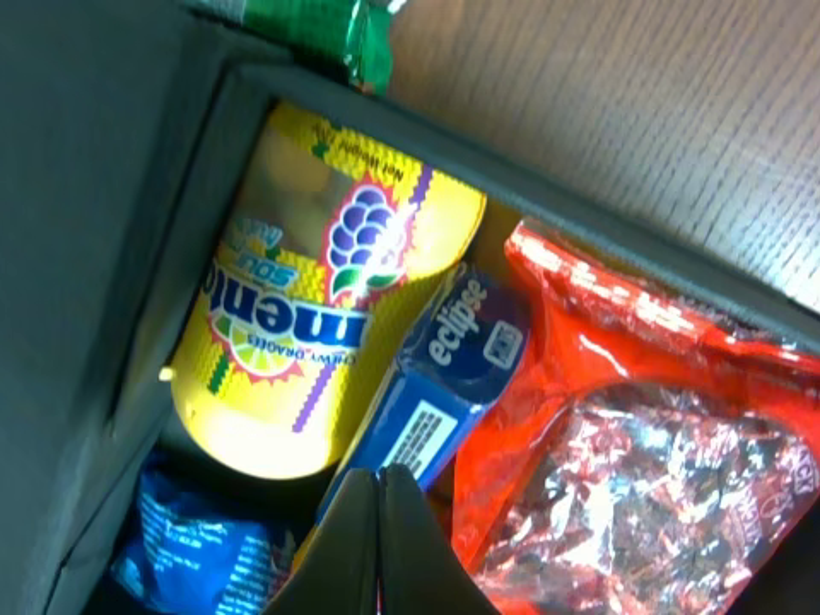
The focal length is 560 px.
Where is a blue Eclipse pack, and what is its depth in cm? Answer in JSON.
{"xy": [438, 385], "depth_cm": 12.3}
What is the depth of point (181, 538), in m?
0.177
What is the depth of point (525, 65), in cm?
15.9
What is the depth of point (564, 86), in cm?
16.2
